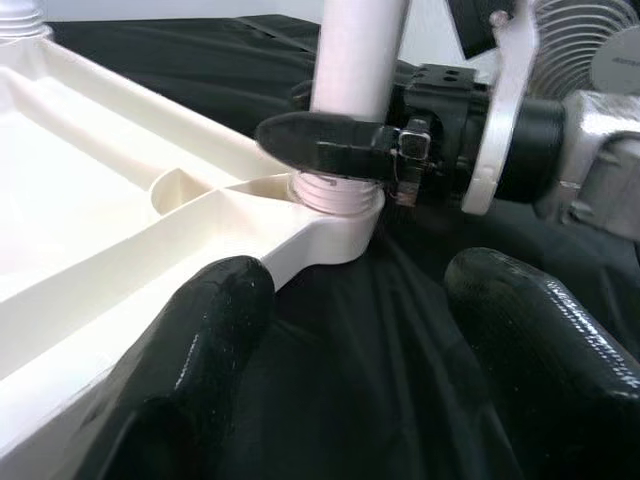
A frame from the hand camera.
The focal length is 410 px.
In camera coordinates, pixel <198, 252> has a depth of 173 mm.
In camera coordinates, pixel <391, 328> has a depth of 179 mm.
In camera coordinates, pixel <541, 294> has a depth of 70 mm.
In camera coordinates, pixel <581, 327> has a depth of 63 mm.
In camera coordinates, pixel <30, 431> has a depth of 91 mm.
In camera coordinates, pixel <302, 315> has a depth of 180 mm.
